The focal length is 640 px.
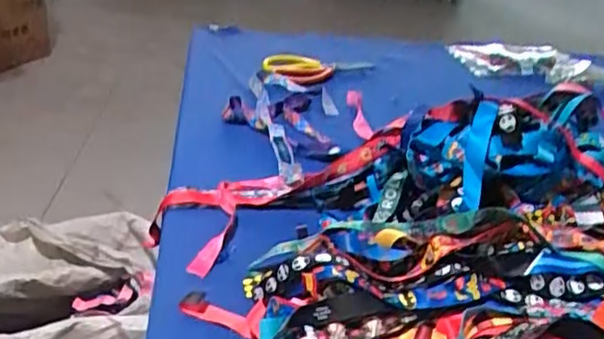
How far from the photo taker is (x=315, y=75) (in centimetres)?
105.3

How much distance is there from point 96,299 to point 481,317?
930 millimetres

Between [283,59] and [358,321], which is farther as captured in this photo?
[283,59]

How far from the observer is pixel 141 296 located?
1.18 meters

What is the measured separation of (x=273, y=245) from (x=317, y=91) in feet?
1.44

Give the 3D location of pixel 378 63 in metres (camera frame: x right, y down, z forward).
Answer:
(0.142, -0.196, 1.186)

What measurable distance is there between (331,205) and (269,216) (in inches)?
2.85

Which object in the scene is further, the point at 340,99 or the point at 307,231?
the point at 340,99

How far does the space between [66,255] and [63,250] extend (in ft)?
0.06

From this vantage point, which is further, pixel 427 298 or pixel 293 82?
pixel 293 82

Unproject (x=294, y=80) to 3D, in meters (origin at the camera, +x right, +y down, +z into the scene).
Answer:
(-0.013, -0.143, 1.032)

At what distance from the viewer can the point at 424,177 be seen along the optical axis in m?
0.66

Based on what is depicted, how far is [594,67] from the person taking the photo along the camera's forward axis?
1266 mm

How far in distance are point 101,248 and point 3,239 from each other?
298 millimetres

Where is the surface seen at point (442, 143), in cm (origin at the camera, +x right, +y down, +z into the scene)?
(14.0, -2.6, 63.9)

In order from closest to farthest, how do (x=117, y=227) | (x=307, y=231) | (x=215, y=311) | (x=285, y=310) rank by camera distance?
(x=285, y=310) → (x=215, y=311) → (x=307, y=231) → (x=117, y=227)

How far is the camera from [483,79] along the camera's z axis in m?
1.20

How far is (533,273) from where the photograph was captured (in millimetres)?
521

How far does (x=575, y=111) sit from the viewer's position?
0.72m

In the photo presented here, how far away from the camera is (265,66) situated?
3.494ft

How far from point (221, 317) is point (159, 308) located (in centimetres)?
5.3

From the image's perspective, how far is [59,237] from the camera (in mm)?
1304

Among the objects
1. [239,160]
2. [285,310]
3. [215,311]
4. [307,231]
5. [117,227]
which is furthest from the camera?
[117,227]
